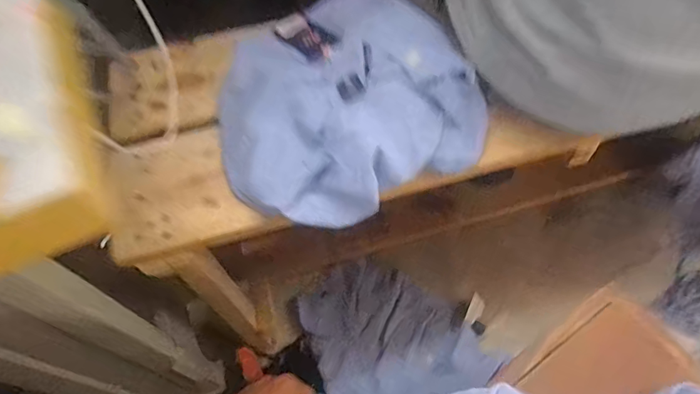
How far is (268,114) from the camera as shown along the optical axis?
1.704 feet

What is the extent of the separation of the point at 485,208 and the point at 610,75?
18.43 inches

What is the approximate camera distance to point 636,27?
1.262 ft

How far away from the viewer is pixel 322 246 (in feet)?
2.900

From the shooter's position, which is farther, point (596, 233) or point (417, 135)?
point (596, 233)

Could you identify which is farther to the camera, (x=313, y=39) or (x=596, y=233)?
(x=596, y=233)

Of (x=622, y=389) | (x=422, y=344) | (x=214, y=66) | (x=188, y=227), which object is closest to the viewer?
(x=622, y=389)

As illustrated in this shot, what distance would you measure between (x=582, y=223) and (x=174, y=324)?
75.8 centimetres

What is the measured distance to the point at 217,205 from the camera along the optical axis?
1.712ft

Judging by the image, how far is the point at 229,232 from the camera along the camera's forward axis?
1.704 ft

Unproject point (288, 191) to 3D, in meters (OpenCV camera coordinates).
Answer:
(-0.062, -0.005, 0.489)

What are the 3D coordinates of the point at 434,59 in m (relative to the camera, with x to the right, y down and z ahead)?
(0.092, -0.149, 0.512)

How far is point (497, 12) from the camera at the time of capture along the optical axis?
17.90 inches

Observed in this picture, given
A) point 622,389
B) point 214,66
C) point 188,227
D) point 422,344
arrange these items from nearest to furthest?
point 622,389
point 188,227
point 214,66
point 422,344

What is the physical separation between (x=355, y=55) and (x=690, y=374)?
0.433 m

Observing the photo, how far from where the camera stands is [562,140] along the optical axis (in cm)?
54.7

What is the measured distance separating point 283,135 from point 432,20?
214 millimetres

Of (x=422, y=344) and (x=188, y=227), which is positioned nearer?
(x=188, y=227)

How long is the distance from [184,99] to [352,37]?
0.215m

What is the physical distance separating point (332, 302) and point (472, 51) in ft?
1.835

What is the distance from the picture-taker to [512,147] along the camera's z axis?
0.538 meters

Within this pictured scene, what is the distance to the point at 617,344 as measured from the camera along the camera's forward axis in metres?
0.439

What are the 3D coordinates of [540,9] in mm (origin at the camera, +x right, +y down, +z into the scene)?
(169, -168, 420)
